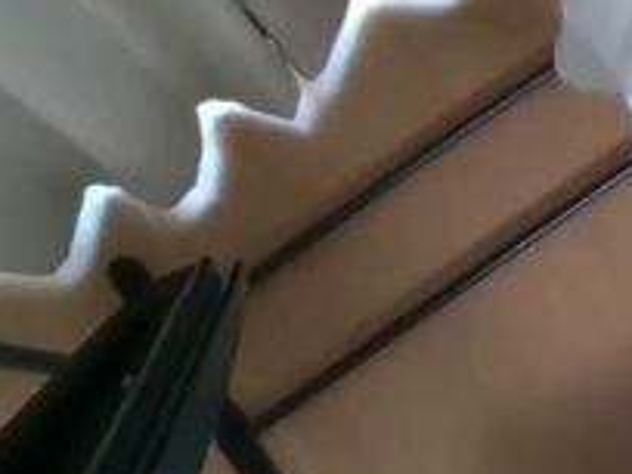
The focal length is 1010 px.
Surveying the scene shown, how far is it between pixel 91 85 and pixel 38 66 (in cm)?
9.0

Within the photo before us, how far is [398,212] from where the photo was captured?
1.279 meters

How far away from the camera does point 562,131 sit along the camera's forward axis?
1242 millimetres

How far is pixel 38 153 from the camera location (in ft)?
3.922

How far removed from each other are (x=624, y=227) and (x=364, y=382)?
37.4cm

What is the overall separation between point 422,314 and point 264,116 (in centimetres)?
33.1

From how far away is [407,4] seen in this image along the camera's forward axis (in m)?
1.328

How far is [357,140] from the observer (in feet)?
4.305

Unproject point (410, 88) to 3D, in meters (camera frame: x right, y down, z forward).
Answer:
(0.124, -0.189, 1.306)

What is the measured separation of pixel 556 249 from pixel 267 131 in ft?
1.314

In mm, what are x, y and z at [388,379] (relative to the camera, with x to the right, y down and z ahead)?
(91, 175, 1241)

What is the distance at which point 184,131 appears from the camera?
128.9 cm

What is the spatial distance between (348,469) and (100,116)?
0.491 m

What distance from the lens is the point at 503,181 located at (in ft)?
4.097

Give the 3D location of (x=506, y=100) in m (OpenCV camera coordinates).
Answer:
(0.238, -0.171, 1.252)

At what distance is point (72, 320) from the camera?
1363 millimetres

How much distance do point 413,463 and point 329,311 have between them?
21.6cm

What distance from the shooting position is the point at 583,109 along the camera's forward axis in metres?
1.243
